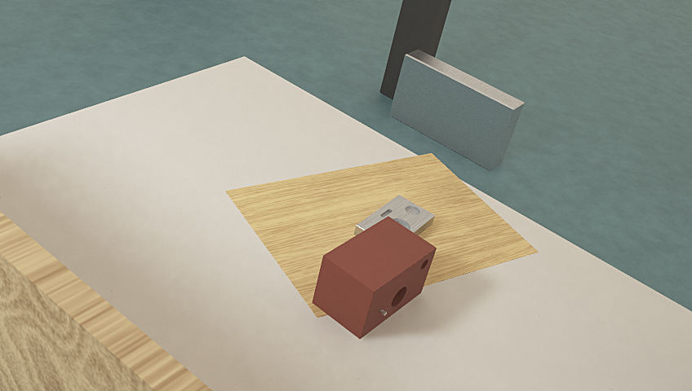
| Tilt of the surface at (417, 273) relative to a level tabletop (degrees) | 90 |
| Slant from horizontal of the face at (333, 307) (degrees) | 90 |
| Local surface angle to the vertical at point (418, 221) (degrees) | 89 |
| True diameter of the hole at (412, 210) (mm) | 21 |
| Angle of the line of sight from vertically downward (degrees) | 55 |
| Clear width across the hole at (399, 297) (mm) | 28 |
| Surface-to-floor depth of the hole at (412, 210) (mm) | 3 |
